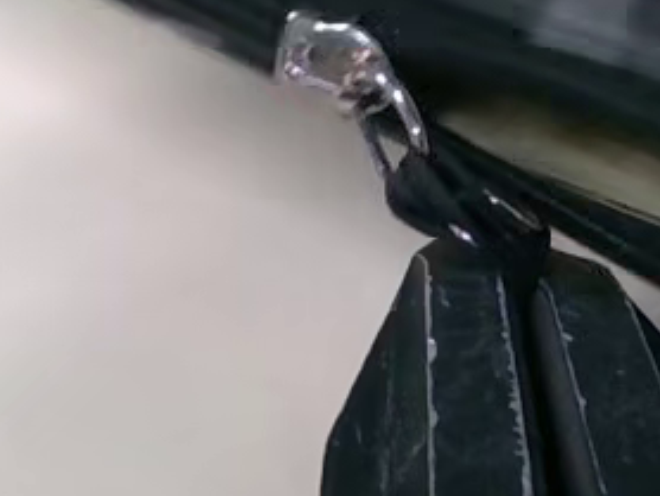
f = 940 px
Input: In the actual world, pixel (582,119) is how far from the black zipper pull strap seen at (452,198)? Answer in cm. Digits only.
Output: 1.9
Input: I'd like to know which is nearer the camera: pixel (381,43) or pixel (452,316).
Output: pixel (452,316)
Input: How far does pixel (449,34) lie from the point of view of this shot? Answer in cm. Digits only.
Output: 9.8
